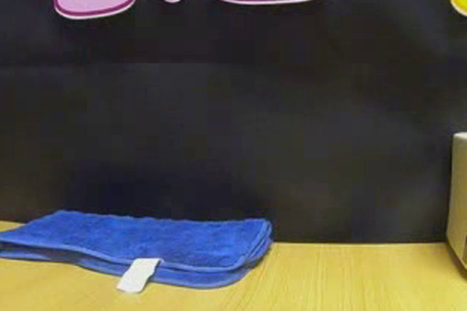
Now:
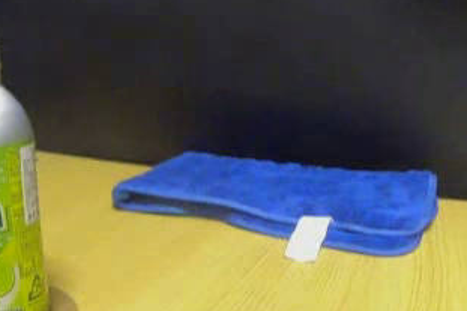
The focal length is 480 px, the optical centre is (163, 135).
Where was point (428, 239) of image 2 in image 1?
[252, 274]
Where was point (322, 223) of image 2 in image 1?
[151, 262]
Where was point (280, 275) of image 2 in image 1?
[105, 305]
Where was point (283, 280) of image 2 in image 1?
[107, 309]
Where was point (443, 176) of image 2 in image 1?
[278, 222]
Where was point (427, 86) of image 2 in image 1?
[254, 143]
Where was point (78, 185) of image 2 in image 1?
out of view
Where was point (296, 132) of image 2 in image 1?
[146, 189]
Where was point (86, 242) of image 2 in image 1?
out of view
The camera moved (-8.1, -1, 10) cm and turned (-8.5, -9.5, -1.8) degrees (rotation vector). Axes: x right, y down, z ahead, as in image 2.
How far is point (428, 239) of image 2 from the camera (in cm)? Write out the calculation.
Same point in image 1: (252, 274)
Lens distortion: too large to triangulate
Estimated depth ≈ 41.8 cm
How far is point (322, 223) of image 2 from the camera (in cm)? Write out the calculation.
Same point in image 1: (151, 262)
Lens distortion: too large to triangulate
Estimated depth ≈ 44.6 cm
